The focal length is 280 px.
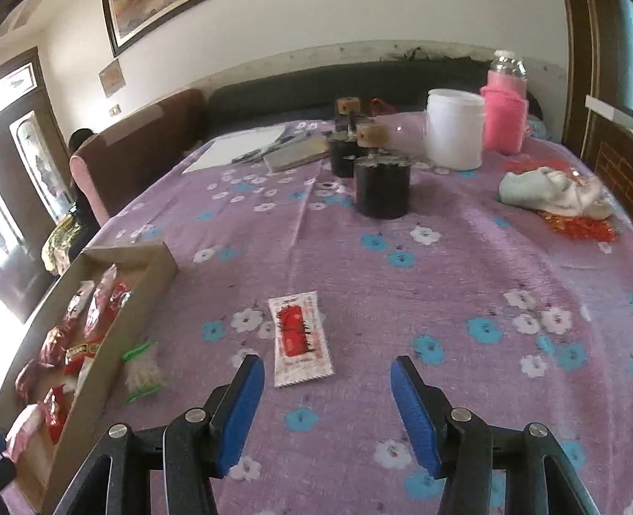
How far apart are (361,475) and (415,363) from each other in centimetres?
7.9

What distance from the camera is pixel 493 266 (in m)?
0.20

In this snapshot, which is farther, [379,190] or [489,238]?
[379,190]

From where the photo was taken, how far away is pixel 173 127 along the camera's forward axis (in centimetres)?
137.5

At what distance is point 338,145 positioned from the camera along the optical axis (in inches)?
13.30

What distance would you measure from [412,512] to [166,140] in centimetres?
175.0

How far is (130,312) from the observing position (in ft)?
0.67

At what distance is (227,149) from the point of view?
1.823 feet

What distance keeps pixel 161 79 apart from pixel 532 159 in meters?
2.25

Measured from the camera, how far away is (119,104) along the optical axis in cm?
171.0

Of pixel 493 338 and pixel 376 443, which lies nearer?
pixel 376 443

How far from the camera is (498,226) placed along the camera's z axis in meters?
0.22

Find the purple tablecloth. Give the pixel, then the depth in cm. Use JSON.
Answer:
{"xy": [478, 265], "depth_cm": 20.9}

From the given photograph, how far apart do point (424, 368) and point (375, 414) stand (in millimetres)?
44

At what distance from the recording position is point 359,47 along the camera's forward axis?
1214 millimetres

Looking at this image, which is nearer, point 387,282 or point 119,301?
point 387,282

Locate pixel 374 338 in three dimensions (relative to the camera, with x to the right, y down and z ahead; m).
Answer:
(0.039, 0.055, 0.181)

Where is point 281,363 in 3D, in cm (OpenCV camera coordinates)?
(-2.4, 7.0, 17.6)
